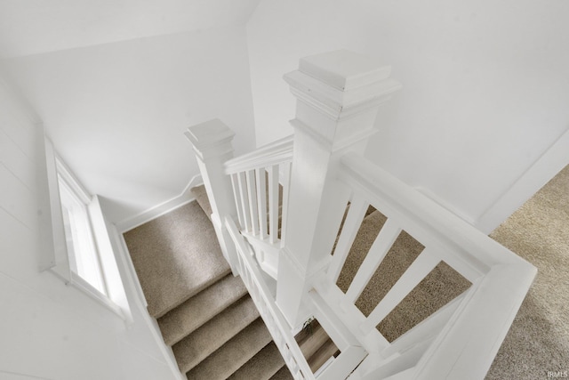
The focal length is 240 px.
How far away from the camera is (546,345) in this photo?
102 centimetres

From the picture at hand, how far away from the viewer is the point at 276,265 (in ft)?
4.76

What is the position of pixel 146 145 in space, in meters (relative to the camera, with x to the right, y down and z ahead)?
(-1.21, -0.39, 2.14)

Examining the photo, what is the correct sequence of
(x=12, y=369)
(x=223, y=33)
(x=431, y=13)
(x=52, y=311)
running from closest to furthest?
(x=12, y=369) < (x=52, y=311) < (x=431, y=13) < (x=223, y=33)

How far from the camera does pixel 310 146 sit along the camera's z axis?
0.62m

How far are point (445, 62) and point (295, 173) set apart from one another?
936 millimetres

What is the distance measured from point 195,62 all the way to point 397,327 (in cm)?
232

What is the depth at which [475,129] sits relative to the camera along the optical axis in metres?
1.12

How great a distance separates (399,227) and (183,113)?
2.16 m

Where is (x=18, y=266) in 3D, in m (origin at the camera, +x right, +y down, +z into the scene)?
(-0.76, 0.22, 0.70)

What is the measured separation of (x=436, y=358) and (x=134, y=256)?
8.33 feet

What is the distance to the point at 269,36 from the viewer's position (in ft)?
6.39

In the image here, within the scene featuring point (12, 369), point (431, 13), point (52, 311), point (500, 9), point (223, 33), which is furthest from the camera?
point (223, 33)

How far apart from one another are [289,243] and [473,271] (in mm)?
631

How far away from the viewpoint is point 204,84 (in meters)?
2.18

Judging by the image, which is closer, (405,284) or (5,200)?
(405,284)

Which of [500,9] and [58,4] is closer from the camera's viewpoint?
[500,9]

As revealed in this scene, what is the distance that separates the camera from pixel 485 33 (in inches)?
37.3

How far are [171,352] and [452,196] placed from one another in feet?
7.62

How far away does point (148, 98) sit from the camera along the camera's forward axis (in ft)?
6.41

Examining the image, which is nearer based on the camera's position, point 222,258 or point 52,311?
point 52,311

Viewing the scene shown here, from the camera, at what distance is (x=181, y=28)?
1.83m

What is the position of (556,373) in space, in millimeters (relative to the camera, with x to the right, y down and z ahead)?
(1053, 710, 943)
